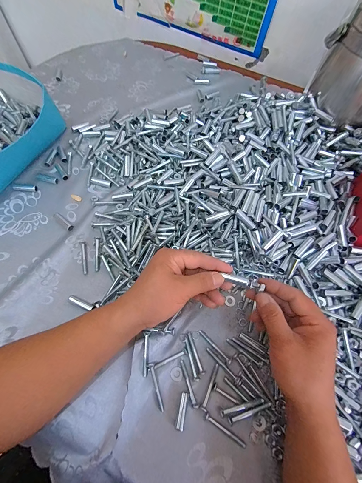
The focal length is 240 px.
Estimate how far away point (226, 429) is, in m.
0.283
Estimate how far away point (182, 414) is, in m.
0.291
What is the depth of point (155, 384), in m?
0.300
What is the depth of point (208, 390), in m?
0.304
